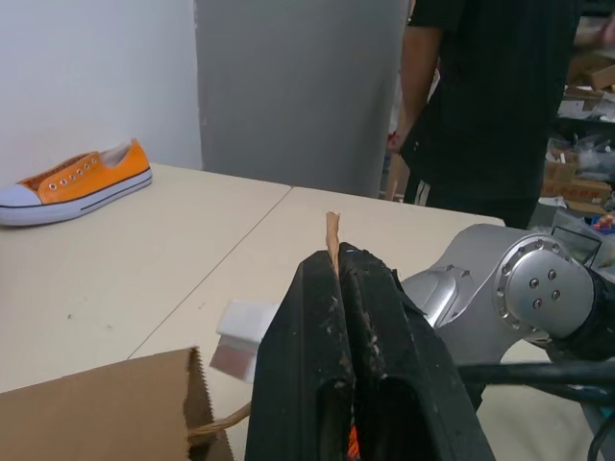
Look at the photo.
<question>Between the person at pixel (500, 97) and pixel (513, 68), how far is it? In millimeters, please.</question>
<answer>66 mm</answer>
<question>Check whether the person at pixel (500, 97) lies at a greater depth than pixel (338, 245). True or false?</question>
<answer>true</answer>
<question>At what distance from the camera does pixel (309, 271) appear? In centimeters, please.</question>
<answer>8.0 cm</answer>
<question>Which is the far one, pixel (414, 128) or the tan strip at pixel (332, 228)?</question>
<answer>pixel (414, 128)</answer>
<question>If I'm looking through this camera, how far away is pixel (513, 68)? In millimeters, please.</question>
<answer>851 mm</answer>
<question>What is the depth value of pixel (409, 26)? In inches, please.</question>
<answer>33.8 in</answer>
